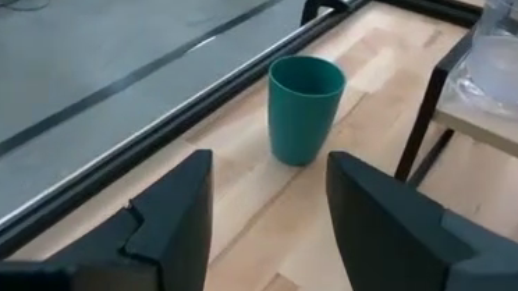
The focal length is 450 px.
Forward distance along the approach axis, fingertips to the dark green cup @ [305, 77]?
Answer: 14.5 inches
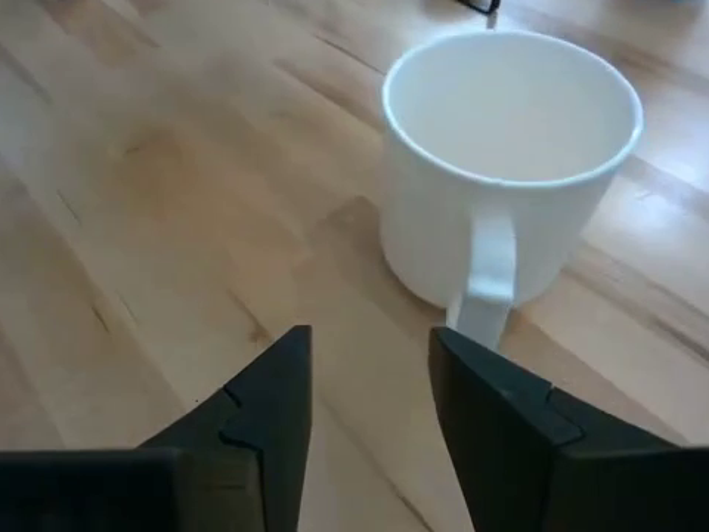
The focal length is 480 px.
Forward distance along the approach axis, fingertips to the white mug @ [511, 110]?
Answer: 4.3 inches
